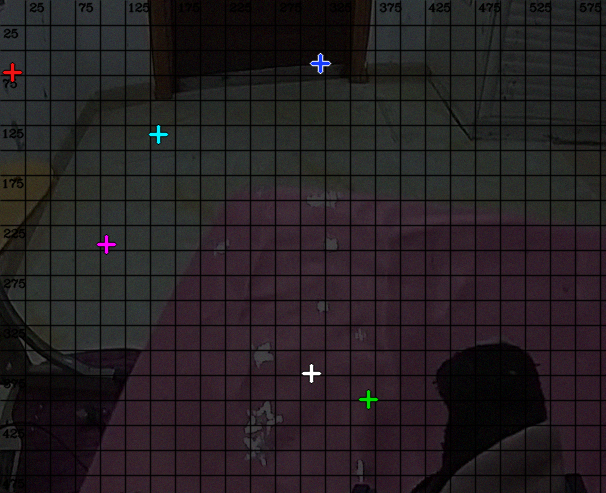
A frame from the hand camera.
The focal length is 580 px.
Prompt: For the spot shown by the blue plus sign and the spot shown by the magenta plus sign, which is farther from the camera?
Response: spot shown by the blue plus sign

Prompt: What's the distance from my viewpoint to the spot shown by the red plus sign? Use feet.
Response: 5.1

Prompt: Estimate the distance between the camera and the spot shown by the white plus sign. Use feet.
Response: 0.6

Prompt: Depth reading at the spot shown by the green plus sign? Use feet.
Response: 0.6

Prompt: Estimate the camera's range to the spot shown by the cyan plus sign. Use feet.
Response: 7.0

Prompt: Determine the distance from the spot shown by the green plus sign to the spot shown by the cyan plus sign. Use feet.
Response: 6.8

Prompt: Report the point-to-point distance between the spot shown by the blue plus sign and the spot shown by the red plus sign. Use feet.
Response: 4.3

